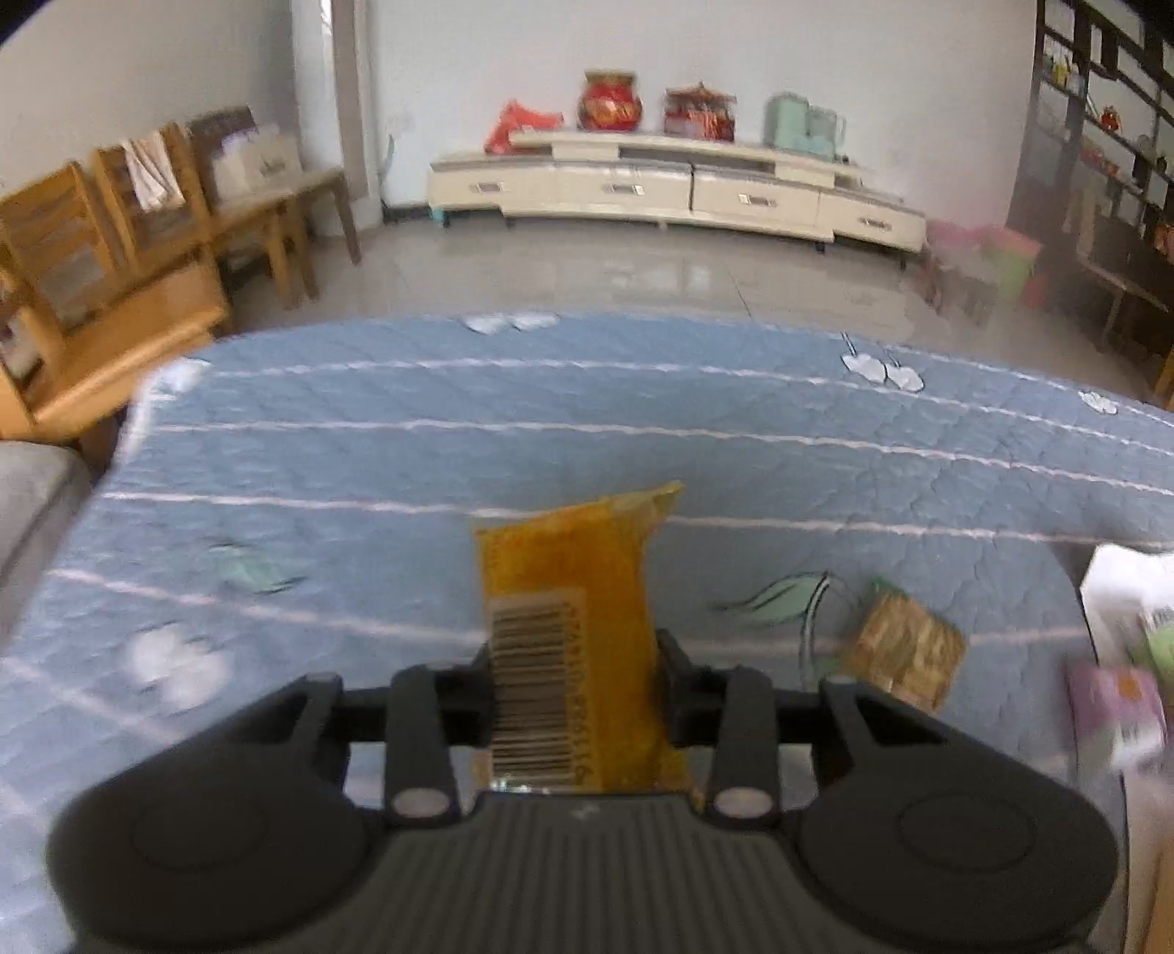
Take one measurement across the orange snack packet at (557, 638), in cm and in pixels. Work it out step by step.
Actual size ~ 3.8 cm
Endpoints: (487, 640), (655, 637)
Size in the image = sqrt((655 - 487)**2 + (640 - 637)**2) = 168 px
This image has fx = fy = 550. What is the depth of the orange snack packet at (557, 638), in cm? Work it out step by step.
Distance = focal length * actual size / size in the image = 550 * 3.8 / 168 = 12.4 cm
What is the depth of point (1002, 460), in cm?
28.2
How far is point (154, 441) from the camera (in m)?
0.286
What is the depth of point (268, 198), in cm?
131.3
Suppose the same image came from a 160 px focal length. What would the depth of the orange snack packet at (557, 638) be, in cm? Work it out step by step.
Distance = focal length * actual size / size in the image = 160 * 3.8 / 168 = 3.6 cm
